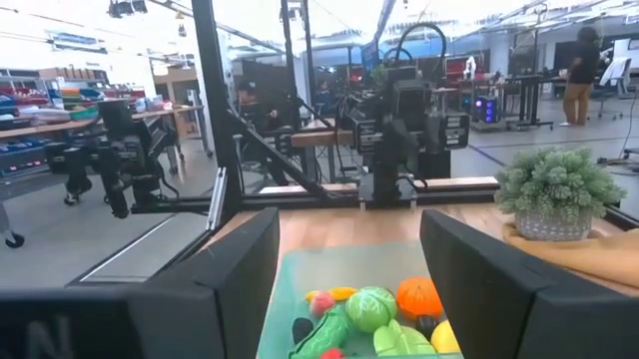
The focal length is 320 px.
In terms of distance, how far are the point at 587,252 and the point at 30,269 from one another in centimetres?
333.1

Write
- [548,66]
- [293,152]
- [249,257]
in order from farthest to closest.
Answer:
[548,66]
[293,152]
[249,257]

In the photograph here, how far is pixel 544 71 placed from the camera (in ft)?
15.632

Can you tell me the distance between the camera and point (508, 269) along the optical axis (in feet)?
0.215

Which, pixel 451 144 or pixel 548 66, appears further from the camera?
pixel 548 66

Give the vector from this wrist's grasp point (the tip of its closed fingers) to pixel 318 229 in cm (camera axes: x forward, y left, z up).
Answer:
(52.0, 1.2, -8.4)

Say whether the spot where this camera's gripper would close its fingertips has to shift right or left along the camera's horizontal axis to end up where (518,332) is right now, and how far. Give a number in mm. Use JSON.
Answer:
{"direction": "right", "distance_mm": 28}

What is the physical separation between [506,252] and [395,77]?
556mm

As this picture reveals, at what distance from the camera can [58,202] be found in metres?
4.340

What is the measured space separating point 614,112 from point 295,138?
5165 mm

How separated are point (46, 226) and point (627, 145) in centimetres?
636.9

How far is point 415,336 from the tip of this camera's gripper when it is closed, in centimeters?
23.8

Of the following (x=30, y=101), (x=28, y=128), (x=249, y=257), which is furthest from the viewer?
(x=30, y=101)

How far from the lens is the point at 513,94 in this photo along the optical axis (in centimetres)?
487.4

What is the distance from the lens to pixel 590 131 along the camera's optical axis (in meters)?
4.348

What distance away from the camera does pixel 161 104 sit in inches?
187.92

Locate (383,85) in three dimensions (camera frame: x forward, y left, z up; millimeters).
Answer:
(593, -120, 168)

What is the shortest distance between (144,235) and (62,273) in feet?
2.217

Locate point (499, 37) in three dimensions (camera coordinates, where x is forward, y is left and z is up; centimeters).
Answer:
(470.4, -266.2, 205.2)

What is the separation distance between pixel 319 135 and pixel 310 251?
1641 mm

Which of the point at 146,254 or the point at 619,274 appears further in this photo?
the point at 146,254

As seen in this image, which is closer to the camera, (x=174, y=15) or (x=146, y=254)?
(x=146, y=254)

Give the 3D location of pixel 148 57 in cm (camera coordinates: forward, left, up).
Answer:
(497.3, 264.1, 185.6)

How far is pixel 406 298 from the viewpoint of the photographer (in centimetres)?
35.6

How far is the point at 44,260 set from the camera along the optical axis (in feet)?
8.500

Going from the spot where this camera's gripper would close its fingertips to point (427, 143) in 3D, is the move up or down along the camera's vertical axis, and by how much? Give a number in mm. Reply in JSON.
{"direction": "up", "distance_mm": 73}

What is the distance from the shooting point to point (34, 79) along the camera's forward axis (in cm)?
401.3
